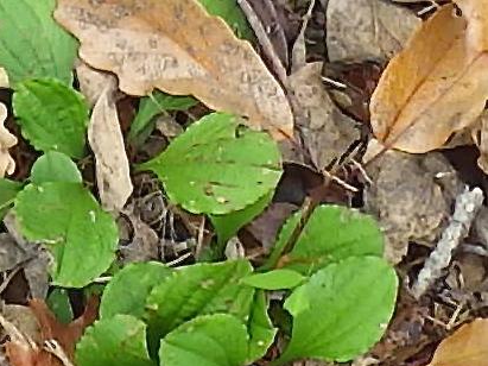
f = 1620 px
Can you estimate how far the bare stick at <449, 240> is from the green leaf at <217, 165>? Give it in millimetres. 94
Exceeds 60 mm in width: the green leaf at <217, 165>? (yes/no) No.
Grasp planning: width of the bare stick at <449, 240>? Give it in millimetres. 7
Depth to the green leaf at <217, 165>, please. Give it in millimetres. 584
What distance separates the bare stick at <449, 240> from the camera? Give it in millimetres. 607
